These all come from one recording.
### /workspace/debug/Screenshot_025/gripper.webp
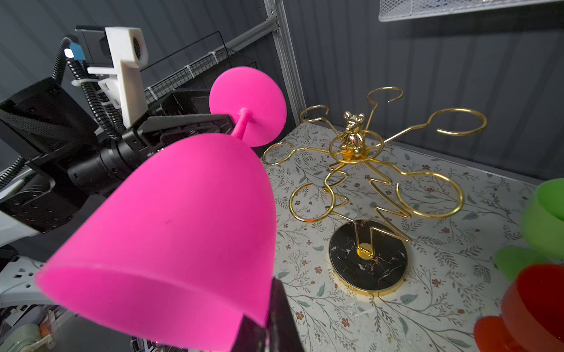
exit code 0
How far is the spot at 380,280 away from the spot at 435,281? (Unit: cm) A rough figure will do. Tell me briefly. roughly 10 centimeters
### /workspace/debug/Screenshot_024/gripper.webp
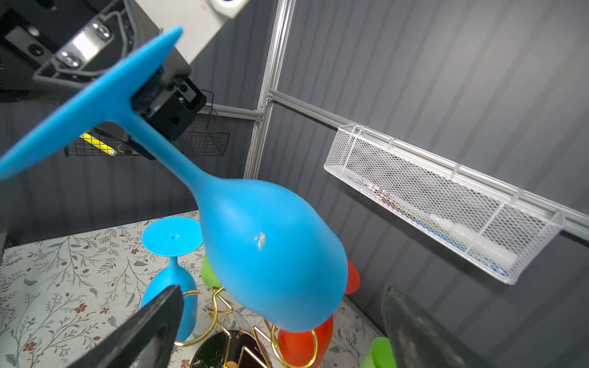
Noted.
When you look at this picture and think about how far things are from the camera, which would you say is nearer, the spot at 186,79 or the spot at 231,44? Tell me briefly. Looks like the spot at 186,79.
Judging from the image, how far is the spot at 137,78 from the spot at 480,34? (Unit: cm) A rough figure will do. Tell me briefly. Roughly 59 centimeters.
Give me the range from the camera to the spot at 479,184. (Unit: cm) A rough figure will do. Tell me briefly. Roughly 41 centimeters from the viewpoint.
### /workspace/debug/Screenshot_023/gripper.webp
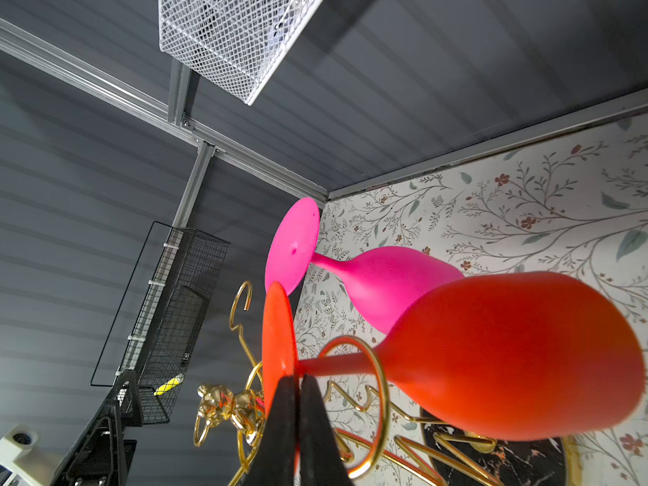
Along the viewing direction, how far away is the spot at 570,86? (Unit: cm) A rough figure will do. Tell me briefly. Roughly 36 centimeters from the viewpoint.
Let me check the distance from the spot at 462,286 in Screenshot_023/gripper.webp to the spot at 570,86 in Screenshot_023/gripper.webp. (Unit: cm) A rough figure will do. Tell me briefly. About 39 centimeters.
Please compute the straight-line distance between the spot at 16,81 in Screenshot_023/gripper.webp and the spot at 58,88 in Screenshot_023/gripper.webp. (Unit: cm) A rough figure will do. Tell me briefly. Around 7 centimeters, point to point.
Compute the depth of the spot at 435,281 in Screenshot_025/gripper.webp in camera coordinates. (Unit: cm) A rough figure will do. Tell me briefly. 41 centimeters, roughly.
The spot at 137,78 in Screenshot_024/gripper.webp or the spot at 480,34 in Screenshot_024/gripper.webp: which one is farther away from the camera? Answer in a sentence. The spot at 480,34 in Screenshot_024/gripper.webp sits farther back.
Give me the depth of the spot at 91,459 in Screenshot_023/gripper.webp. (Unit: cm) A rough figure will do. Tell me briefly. 28 centimeters or so.
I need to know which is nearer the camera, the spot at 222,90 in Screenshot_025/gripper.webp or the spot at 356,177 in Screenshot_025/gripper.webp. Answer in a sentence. The spot at 222,90 in Screenshot_025/gripper.webp is the nearer one.
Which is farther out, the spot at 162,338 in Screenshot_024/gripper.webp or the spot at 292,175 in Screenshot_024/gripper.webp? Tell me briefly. Looks like the spot at 292,175 in Screenshot_024/gripper.webp.
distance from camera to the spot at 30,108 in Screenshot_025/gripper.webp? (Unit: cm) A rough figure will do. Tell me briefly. 17 centimeters or so.
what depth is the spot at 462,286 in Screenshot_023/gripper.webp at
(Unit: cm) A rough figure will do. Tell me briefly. About 13 centimeters from the camera.
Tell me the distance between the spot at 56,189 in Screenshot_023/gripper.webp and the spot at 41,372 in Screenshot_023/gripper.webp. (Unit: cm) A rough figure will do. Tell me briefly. approx 37 centimeters
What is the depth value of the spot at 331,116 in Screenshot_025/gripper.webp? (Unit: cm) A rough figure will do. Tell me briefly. 86 centimeters, roughly.
